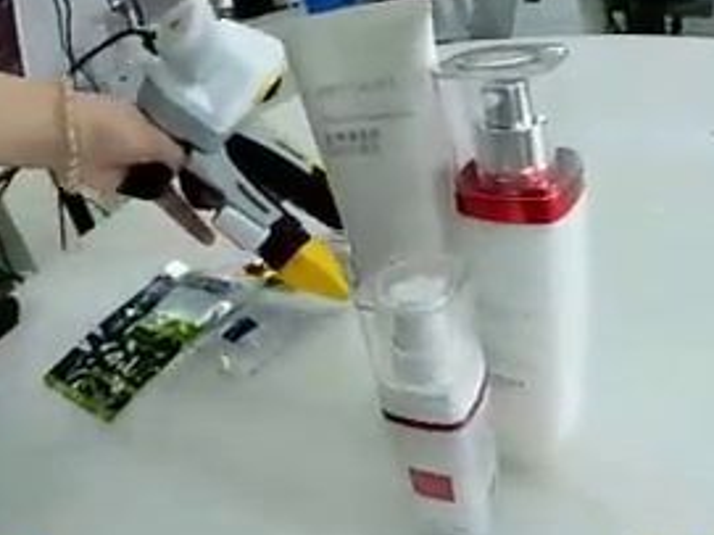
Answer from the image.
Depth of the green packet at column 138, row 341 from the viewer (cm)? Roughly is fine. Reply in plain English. In this image, the depth of the green packet at column 138, row 341 is roughly 39 cm.
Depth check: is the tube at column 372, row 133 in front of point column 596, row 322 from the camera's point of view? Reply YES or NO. YES
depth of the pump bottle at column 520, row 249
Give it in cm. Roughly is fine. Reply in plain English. From the lens, the pump bottle at column 520, row 249 is about 17 cm away.
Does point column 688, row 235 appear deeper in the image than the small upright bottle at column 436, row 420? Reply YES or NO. YES
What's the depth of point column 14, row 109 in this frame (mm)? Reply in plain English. Seen from the camera, point column 14, row 109 lies at a depth of 275 mm.
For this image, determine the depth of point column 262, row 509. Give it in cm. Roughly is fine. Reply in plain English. Point column 262, row 509 is at a depth of 24 cm.
